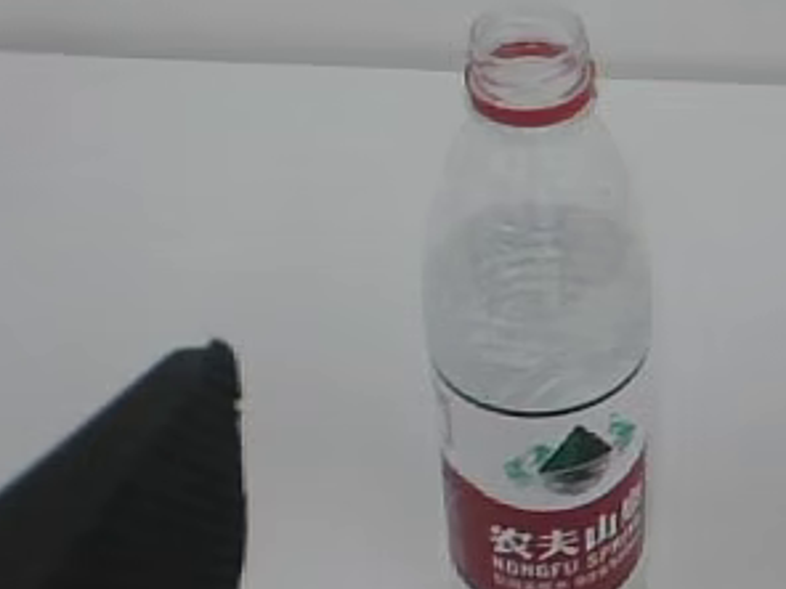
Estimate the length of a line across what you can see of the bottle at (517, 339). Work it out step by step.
Actual size ~ 6.1 cm
Edges: (429, 341), (650, 337)
Size in the image = sqrt((650 - 429)**2 + (341 - 337)**2) = 221 px
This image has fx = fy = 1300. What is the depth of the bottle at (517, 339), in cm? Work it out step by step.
Depth = focal length * actual size / size in the image = 1300 * 6.1 / 221 = 35.9 cm
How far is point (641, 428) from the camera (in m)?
0.384
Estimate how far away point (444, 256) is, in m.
0.353
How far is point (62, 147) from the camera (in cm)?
65.7
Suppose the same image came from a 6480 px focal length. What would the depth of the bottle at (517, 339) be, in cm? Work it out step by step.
Depth = focal length * actual size / size in the image = 6480 * 6.1 / 221 = 178.9 cm
